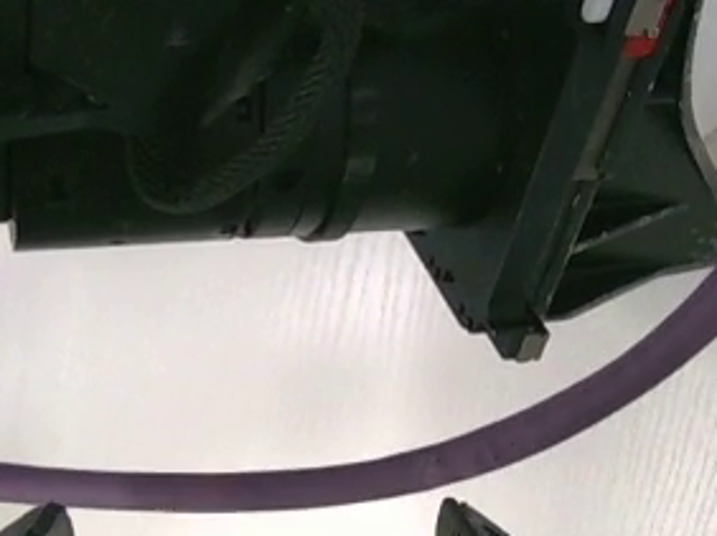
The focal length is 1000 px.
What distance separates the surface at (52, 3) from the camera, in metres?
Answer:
It's about 0.139 metres away.
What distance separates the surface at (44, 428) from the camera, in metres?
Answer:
It's about 0.481 metres away.
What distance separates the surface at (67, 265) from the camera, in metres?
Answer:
It's about 0.479 metres away.
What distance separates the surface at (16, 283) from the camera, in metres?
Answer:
It's about 0.498 metres away.
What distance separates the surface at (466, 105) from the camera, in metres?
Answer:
It's about 0.211 metres away.
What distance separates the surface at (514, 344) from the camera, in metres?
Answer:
It's about 0.235 metres away.
